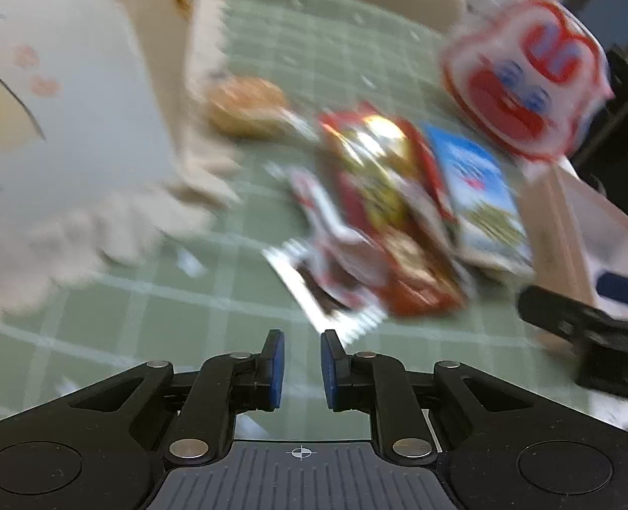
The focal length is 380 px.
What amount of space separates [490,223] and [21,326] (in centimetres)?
34.2

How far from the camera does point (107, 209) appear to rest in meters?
0.21

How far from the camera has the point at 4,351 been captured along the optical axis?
0.16 metres

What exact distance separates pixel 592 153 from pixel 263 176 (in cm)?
252.8

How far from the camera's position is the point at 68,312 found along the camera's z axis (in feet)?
0.60

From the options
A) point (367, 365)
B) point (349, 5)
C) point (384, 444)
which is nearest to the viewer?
point (384, 444)

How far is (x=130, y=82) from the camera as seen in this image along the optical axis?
19.3 cm

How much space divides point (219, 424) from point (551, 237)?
0.37 meters

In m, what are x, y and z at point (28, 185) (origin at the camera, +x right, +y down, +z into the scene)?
(-0.164, -0.039, 0.170)

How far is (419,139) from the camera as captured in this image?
1.097 ft

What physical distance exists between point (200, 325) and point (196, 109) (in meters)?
0.19

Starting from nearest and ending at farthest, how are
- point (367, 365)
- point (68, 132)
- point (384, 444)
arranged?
point (384, 444), point (367, 365), point (68, 132)

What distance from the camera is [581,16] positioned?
1978 millimetres

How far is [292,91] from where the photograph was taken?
0.36 meters

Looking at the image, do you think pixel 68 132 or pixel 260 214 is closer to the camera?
pixel 68 132

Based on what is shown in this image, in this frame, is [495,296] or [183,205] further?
[495,296]

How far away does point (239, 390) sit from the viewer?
0.300 feet

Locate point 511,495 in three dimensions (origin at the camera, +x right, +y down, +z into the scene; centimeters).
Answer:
(3.2, 3.8, 4.5)

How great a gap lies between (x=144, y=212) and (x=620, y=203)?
2.44 metres

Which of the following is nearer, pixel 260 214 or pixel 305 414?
pixel 305 414

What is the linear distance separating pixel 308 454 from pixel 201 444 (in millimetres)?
20

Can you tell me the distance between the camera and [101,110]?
0.19 meters

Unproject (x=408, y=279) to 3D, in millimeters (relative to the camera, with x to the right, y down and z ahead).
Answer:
(67, 17, 263)
